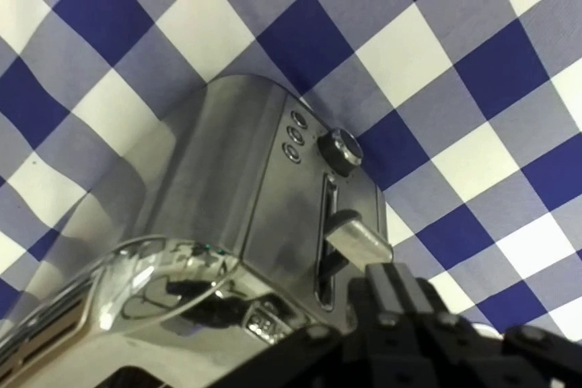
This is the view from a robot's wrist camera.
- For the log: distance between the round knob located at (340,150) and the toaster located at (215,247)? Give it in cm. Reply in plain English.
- Close to 11.9 cm.
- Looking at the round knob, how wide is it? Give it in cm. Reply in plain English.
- Around 2.4 cm across.
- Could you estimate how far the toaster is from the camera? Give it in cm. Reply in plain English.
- It's roughly 17.0 cm from the lens.
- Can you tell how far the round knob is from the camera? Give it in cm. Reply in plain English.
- Somewhere near 26.4 cm.
